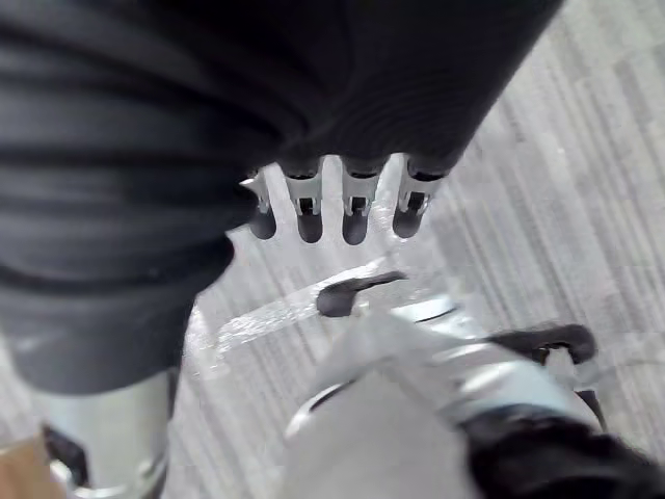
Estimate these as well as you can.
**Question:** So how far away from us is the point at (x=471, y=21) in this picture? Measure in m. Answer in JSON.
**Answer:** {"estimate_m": 0.062}

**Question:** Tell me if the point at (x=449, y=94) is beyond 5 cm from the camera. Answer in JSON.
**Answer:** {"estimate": true}

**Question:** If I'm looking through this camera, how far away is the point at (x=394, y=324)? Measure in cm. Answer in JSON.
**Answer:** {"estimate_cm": 23.6}

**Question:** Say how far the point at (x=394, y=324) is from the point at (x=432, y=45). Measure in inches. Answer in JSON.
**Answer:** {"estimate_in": 7.7}

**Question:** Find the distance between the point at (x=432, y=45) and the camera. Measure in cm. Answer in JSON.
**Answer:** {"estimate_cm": 6.4}

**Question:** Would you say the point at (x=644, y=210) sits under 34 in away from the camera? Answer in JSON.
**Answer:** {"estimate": true}

